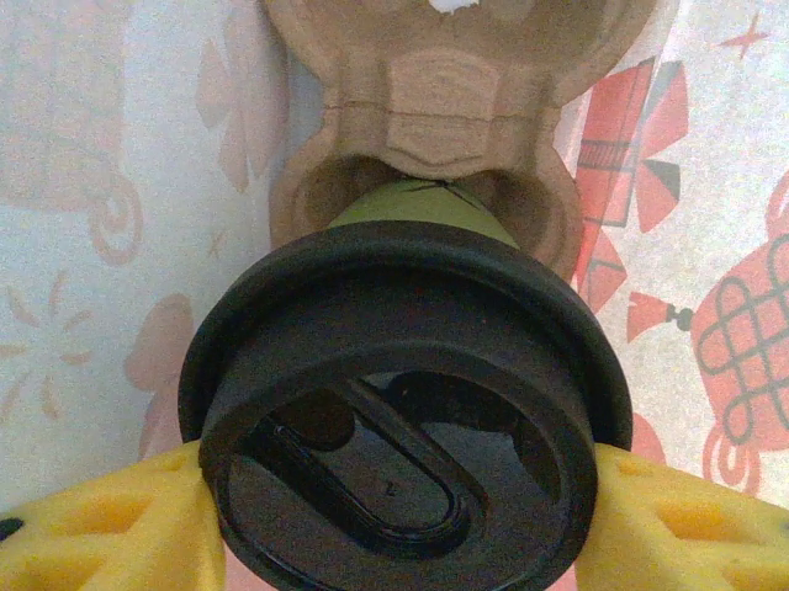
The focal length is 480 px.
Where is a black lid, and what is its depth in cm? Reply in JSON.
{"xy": [401, 390], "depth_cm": 7.5}
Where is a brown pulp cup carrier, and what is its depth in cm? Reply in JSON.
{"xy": [437, 95], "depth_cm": 13.8}
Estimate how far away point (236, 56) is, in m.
0.126
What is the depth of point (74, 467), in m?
0.078
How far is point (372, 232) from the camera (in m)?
0.079
